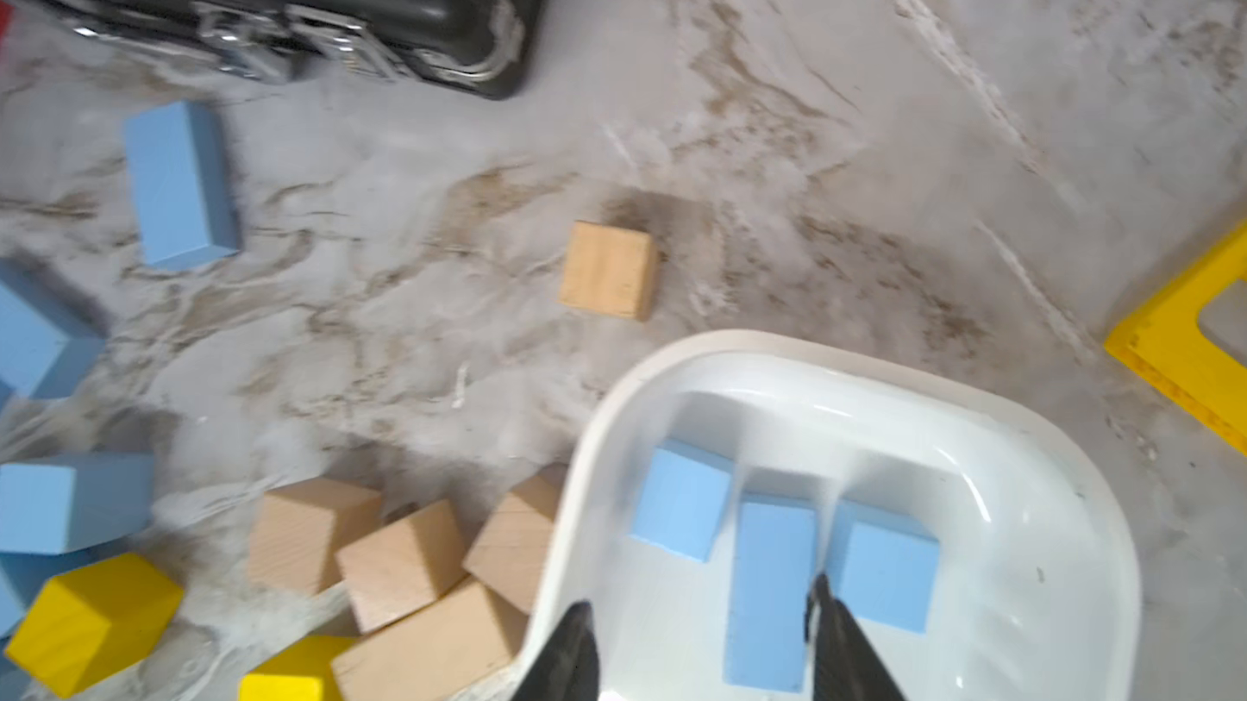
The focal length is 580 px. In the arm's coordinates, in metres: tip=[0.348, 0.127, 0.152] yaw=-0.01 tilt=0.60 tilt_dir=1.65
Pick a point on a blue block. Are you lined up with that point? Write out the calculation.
Blue block: pixel (773, 572)
Where the gripper would land if lowered vertically: (729, 507)
Error right in the image ≈ 0.015 m
Error up in the image ≈ -0.023 m
Image right, in the arm's axes = (cos(yaw), sin(yaw)) = (cos(-0.01), sin(-0.01)) = (1.000, -0.010)
Image up, in the arm's axes = (-sin(yaw), cos(yaw)) = (0.010, 1.000)
Move = error right × image right + error up × image up = 0.015 × (1.000, -0.010) + (-0.023) × (0.010, 1.000) = (0.015, -0.023) m
Goal = tip + move = (0.348, 0.127) + (0.015, -0.023) = (0.363, 0.104) m
Distance to move = √(0.015² + (-0.023)²) = 0.027 m
Lined up (within 0.02 m)? 0.027 ≥ 0.02, so no
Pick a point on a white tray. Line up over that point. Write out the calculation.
White tray: pixel (1015, 677)
Where the gripper would land if lowered vertically: (729, 507)
Error right in the image ≈ 0.096 m
Error up in the image ≈ -0.051 m
Image right, in the arm's axes = (cos(yaw), sin(yaw)) = (cos(-0.01), sin(-0.01)) = (1.000, -0.010)
Image up, in the arm's axes = (-sin(yaw), cos(yaw)) = (0.010, 1.000)
Move = error right × image right + error up × image up = 0.096 × (1.000, -0.010) + (-0.051) × (0.010, 1.000) = (0.095, -0.052) m
Goal = tip + move = (0.348, 0.127) + (0.095, -0.052) = (0.443, 0.075) m
Distance to move = √(0.095² + (-0.052)²) = 0.108 m
Already lined up (within 0.02 m)? 0.108 ≥ 0.02, so no
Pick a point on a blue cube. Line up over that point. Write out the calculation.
Blue cube: pixel (176, 152)
Where the gripper would land if lowered vertically: (729, 507)
Error right in the image ≈ -0.229 m
Error up in the image ≈ 0.125 m
Image right, in the arm's axes = (cos(yaw), sin(yaw)) = (cos(-0.01), sin(-0.01)) = (1.000, -0.010)
Image up, in the arm's axes = (-sin(yaw), cos(yaw)) = (0.010, 1.000)
Move = error right × image right + error up × image up = -0.229 × (1.000, -0.010) + 0.125 × (0.010, 1.000) = (-0.228, 0.127) m
Goal = tip + move = (0.348, 0.127) + (-0.228, 0.127) = (0.120, 0.254) m
Distance to move = √((-0.228)² + 0.127²) = 0.261 m
Already lined up (within 0.02 m)? 0.261 ≥ 0.02, so no
